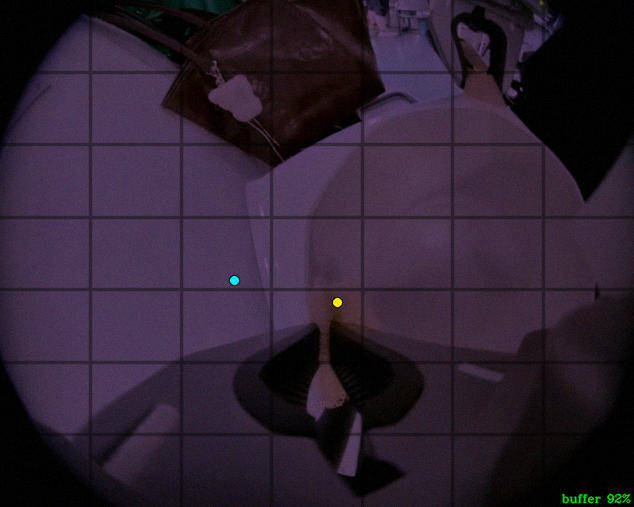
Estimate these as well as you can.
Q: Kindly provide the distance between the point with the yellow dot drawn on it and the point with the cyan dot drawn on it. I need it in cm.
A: Close to 14.5 centimeters.
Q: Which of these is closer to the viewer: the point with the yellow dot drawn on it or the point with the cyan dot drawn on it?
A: The point with the yellow dot drawn on it is closer to the camera.
